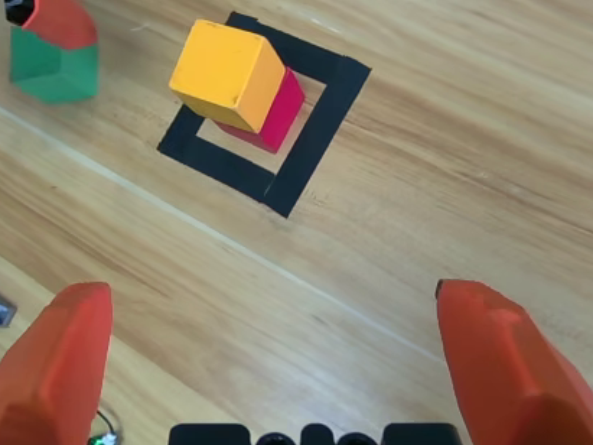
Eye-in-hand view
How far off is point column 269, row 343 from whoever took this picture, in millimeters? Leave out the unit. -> 331
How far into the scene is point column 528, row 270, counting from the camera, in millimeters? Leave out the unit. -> 309
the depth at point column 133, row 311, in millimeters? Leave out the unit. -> 354
